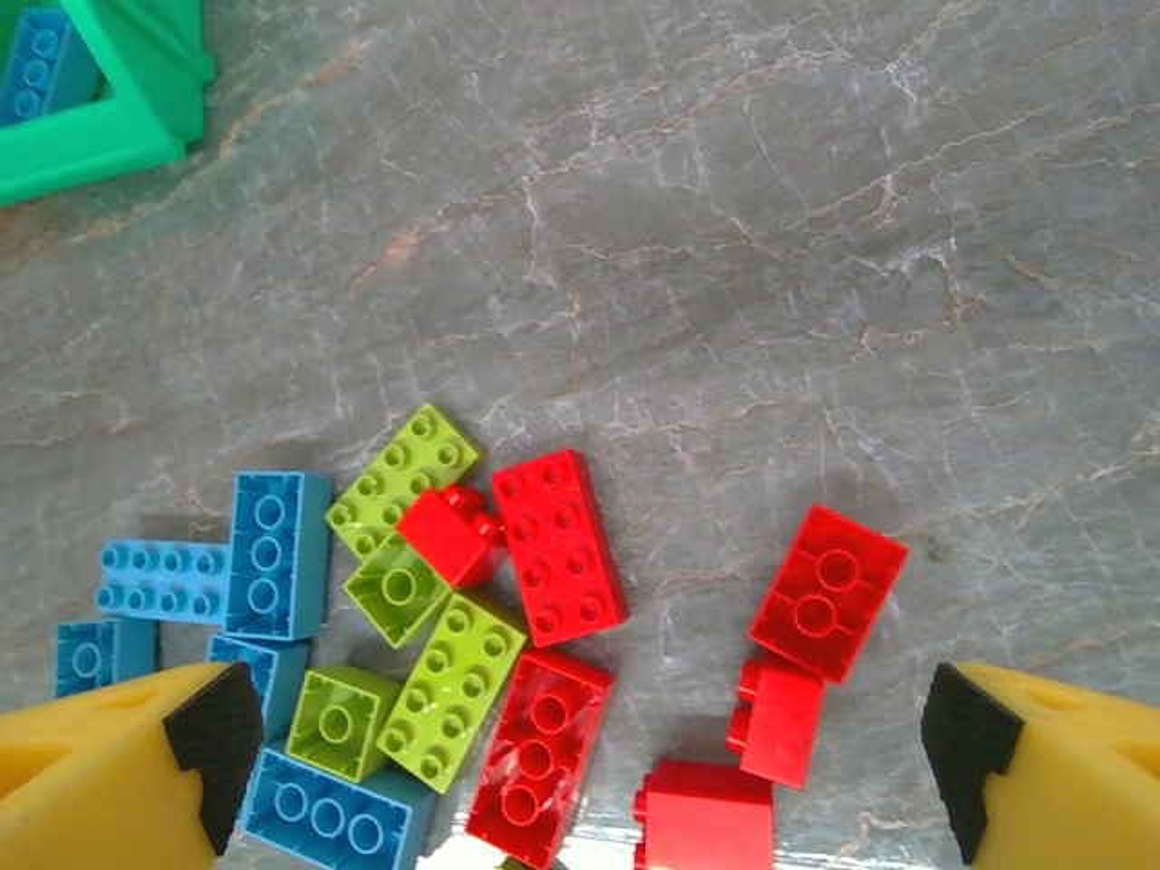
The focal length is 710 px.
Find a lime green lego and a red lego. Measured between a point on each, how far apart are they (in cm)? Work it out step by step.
Lime green lego: pixel (454, 687), depth ~ 25.2 cm
Red lego: pixel (836, 579), depth ~ 22.3 cm
Gap in the image plane ~ 13.4 cm
Depth gap = 25.2 - 22.3 = 2.9 cm
Distance = sqrt(gap in the image plane**2 + depth gap**2) = sqrt(13.4**2 + 2.9**2) = 13.7 cm
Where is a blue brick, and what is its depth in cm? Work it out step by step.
Location: (280, 544)
Edge pixels: (273, 638), (285, 471)
Apparent size = sqrt((285 - 273)**2 + (638 - 471)**2) = 167 px
Physical size ~ 6.4 cm
Depth = focal length * physical size / apparent size = 710 * 6.4 / 167 = 27.2 cm
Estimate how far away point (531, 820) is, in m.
0.235
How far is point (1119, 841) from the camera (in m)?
0.062
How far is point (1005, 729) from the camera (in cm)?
7.7
